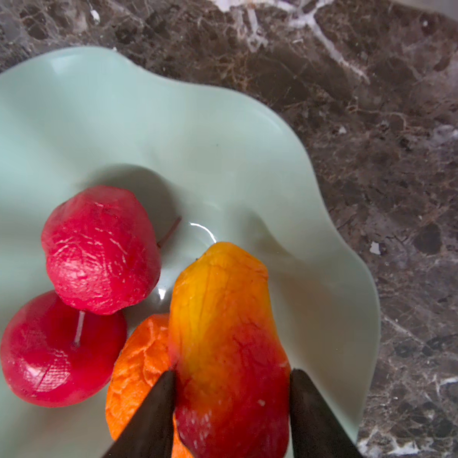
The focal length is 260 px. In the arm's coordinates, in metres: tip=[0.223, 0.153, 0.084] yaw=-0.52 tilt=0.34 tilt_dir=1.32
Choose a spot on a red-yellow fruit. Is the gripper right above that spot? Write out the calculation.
Red-yellow fruit: at (220, 309)
Spot straight below the gripper: (231, 381)
Offset right in the picture ≈ -0.003 m
Offset up in the picture ≈ 0.028 m
Picture right, in the arm's axes = (cos(yaw), sin(yaw)) = (cos(-0.52), sin(-0.52)) = (0.868, -0.497)
Picture up, in the arm's axes = (-sin(yaw), cos(yaw)) = (0.497, 0.868)
Move = offset right × picture right + offset up × picture up = -0.003 × (0.868, -0.497) + 0.028 × (0.497, 0.868) = (0.011, 0.026) m
New position = tip + move = (0.223, 0.153) + (0.011, 0.026) = (0.234, 0.179) m
Distance to move = √(0.011² + 0.026²) = 0.028 m
Lined up (within 0.02 m)? 0.028 ≥ 0.02, so no
